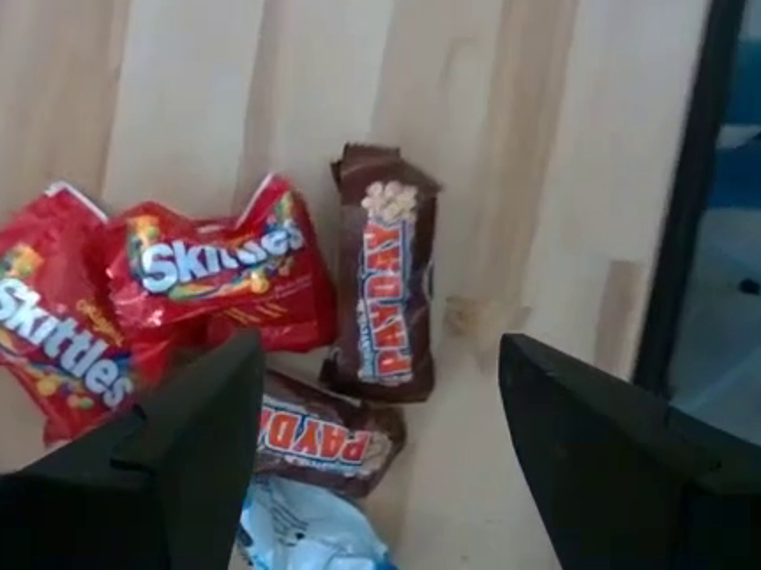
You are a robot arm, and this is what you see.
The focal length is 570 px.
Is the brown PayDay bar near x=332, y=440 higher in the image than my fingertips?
No.
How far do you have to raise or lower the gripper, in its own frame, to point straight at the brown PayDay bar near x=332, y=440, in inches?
It's 3.0 inches down in the gripper's frame.
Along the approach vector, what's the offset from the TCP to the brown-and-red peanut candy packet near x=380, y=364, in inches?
3.3 inches in the pointing direction.
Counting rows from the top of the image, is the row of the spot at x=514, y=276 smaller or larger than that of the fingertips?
The row number is smaller for the spot at x=514, y=276.
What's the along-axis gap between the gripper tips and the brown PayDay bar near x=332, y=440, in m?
I'd say 0.074 meters.
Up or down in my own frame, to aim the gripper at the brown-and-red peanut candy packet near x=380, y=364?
It's down.
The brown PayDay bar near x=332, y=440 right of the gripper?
no
